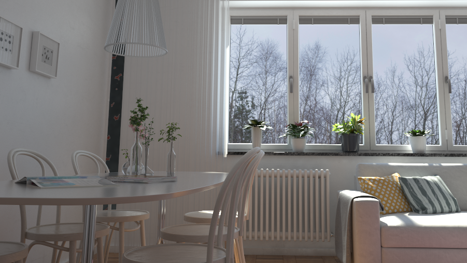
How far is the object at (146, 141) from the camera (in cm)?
237.0
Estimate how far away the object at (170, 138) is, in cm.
249.8
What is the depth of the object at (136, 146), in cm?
260.8
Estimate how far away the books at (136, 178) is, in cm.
199.0
